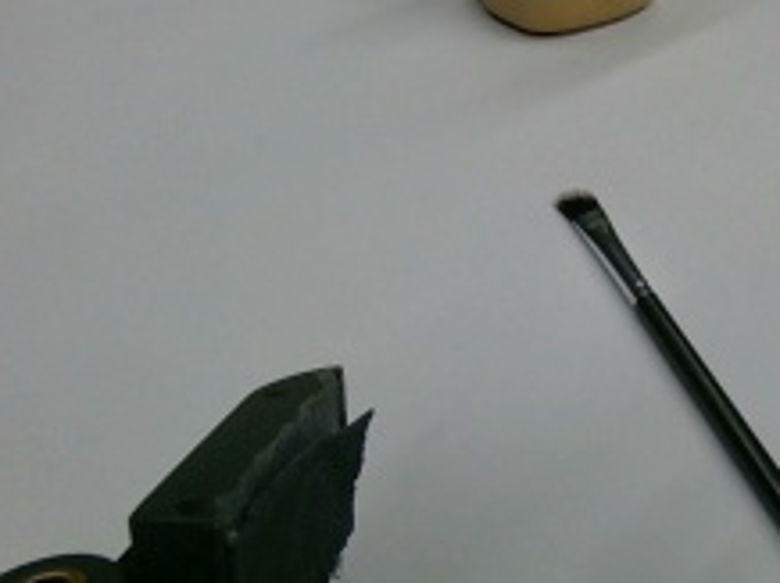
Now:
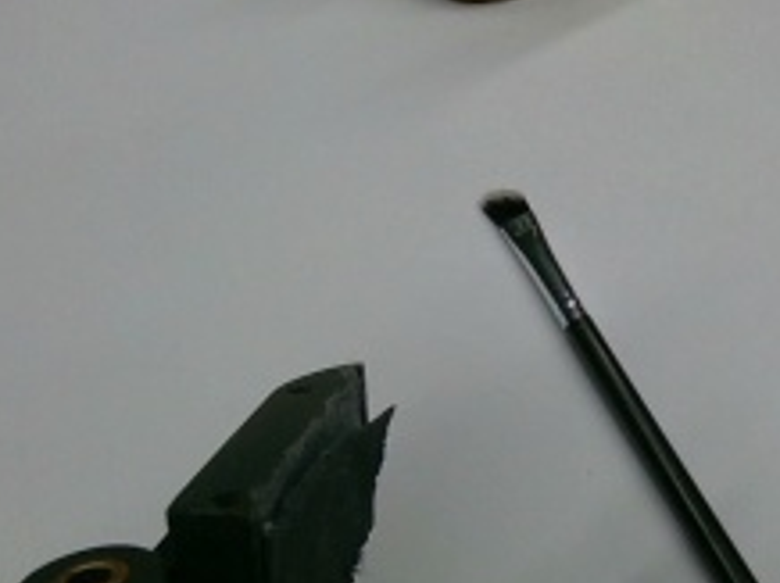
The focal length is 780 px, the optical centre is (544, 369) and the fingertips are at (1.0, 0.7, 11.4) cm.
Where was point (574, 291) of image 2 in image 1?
[641, 274]
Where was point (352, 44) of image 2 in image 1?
[433, 70]
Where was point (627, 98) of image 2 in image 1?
[684, 117]
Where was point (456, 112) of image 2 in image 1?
[527, 128]
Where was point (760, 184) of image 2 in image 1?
out of view
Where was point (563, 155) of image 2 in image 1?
[627, 164]
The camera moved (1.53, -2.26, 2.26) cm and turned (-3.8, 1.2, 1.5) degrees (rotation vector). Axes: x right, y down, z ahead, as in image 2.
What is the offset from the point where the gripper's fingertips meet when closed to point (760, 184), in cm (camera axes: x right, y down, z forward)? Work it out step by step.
Match in image 1: out of view, so can't triangulate
Estimated depth ≈ 24.1 cm
Right of the camera = (x − centre x) × depth / focal length = (760 − 544) × 24.1 / 780 = 6.7 cm
Down from the camera = (y − centre y) × depth / focal length = (184 − 369) × 24.1 / 780 = -5.7 cm
From the fingertips = (right, down, depth) − fingertips = (6.7, -5.7, 24.1) − (1.0, 0.7, 11.4) = (5.7, -6.4, 12.7) cm
Between the fingers? no
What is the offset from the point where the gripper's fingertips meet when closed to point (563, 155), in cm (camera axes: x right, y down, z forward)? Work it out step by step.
Match in image 1: (627, 164)
Lens distortion: small
Corrected for the turn = (627, 164) rotated by (3.8, -1.2, -1.5) degrees = (606, 106)
Shift in y = 106 − 155 = -49 px
Pixels from centre = 106 − 369 = -263 px
Depth = (focal length × move down − pixels from centre × move ahead) / shift = (780 × (-2.26) − (-263) × 2.26) / (-49) = (-1762.8 − (-594.38)) / (-49) = -1168.42 / (-49) = 23.8 cm
Right of the camera = (x − centre x) × depth / focal length = (563 − 544) × 23.8 / 780 = 0.6 cm
Down from the camera = (y − centre y) × depth / focal length = (155 − 369) × 23.8 / 780 = -6.5 cm
From the fingertips = (right, down, depth) − fingertips = (0.6, -6.5, 23.8) − (1.0, 0.7, 11.4) = (-0.4, -7.2, 12.4) cm
Between the fingers? no
